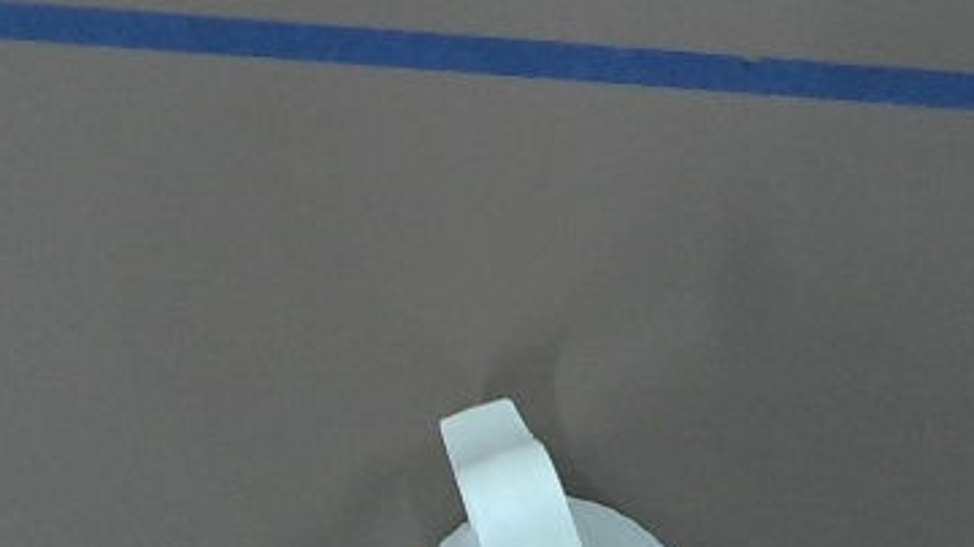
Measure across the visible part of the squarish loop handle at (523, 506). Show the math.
Actual size ≈ 1.8 cm
Edges: (470, 525), (562, 493)
Size in pixels = √((562 − 470)² + (525 − 493)²) = 97 px
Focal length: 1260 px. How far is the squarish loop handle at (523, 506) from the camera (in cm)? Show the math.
Distance from the camera = focal length × actual size / size in pixels = 1260 × 1.8 / 97 = 23.4 cm
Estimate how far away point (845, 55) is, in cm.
32.8
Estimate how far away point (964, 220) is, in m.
0.327
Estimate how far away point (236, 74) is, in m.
0.320
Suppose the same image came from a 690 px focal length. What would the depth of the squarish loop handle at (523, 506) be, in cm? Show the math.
Distance from the camera = focal length × actual size / size in pixels = 690 × 1.8 / 97 = 12.8 cm
